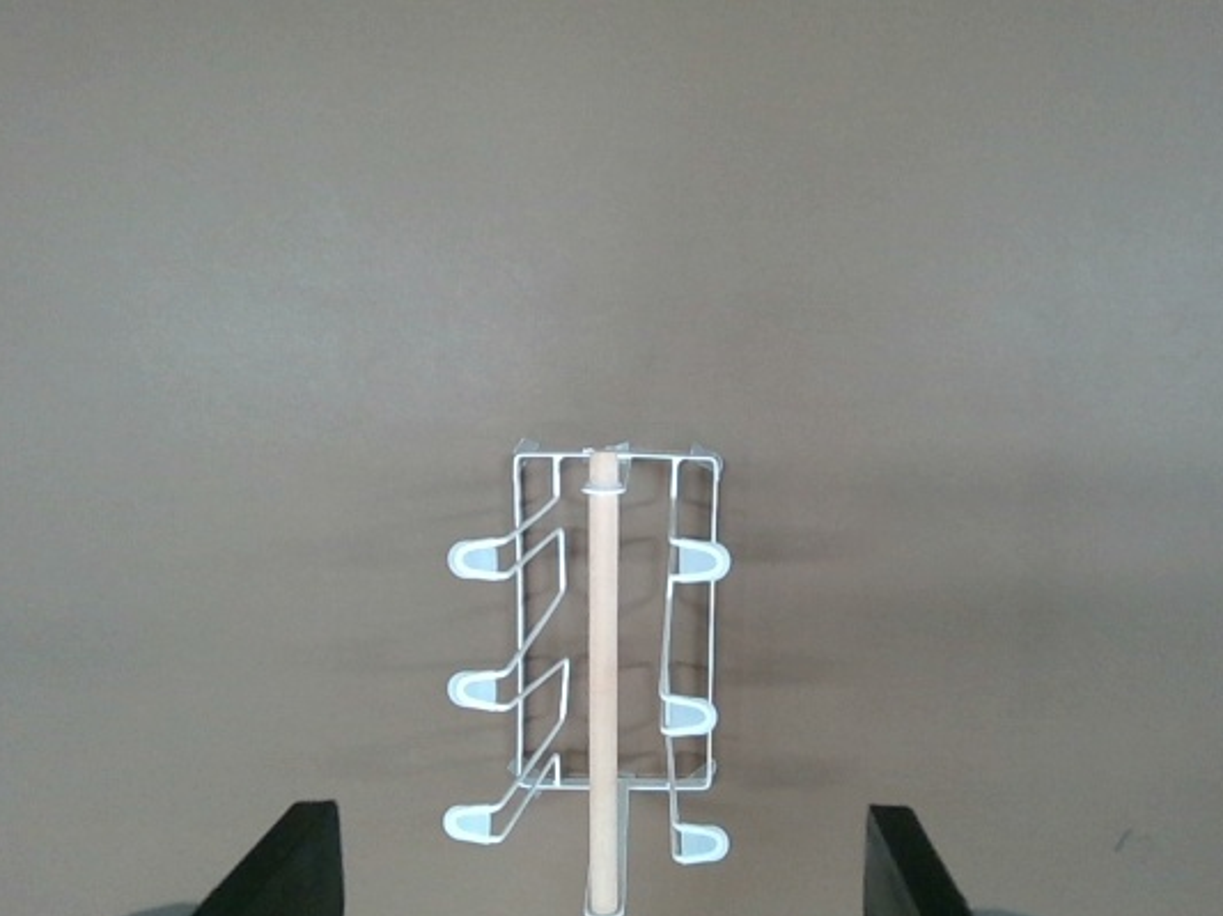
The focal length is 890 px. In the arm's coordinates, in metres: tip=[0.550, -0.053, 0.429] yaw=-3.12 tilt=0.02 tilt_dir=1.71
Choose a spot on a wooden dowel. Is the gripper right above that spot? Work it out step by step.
Wooden dowel: pixel (602, 552)
Going straight down, the gripper lands at: (642, 547)
Offset right in the image ≈ -0.016 m
Offset up in the image ≈ 0.021 m
Image right, in the arm's axes = (cos(yaw), sin(yaw)) = (cos(-3.12), sin(-3.12)) = (-1.000, -0.022)
Image up, in the arm's axes = (-sin(yaw), cos(yaw)) = (0.022, -1.000)
Move = offset right × image right + offset up × image up = -0.016 × (-1.000, -0.022) + 0.021 × (0.022, -1.000) = (0.016, -0.021) m
Target = tip + move = (0.550, -0.053) + (0.016, -0.021) = (0.566, -0.074) m
Length of the move = √(0.016² + (-0.021)²) = 0.026 m
Lined up (within 0.02 m)? 0.026 ≥ 0.02, so no
